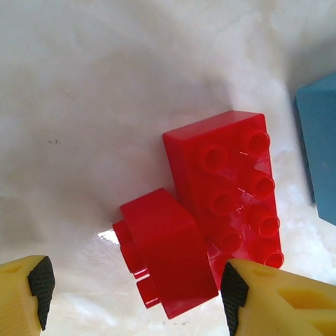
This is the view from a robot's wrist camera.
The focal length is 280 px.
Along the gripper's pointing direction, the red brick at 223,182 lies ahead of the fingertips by 0.015m.
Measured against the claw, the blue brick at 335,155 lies right.
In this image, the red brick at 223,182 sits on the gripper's right.
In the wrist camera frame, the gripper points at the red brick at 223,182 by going up.
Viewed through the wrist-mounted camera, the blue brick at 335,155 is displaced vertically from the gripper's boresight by 0.031m up.
